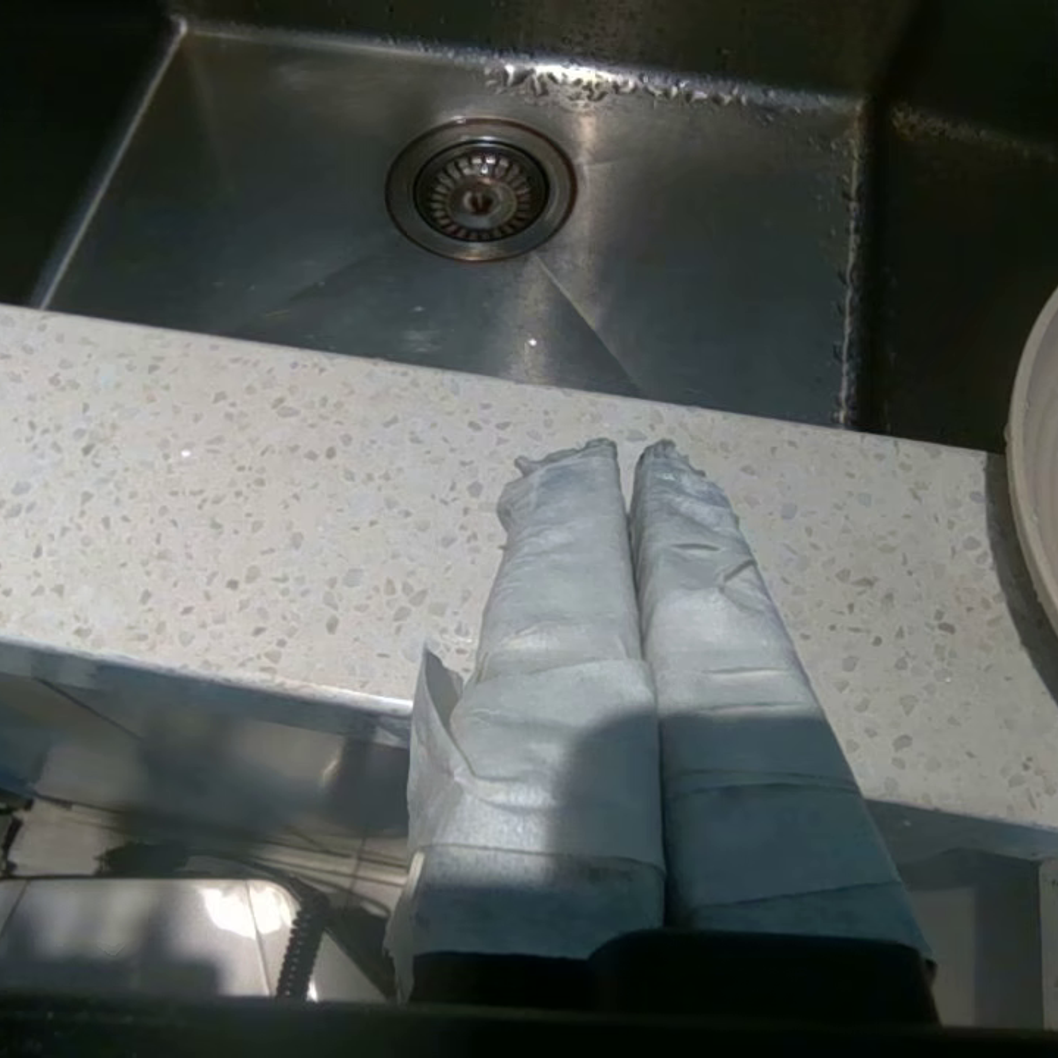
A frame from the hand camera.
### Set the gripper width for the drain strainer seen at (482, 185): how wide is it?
About 11.7 cm.

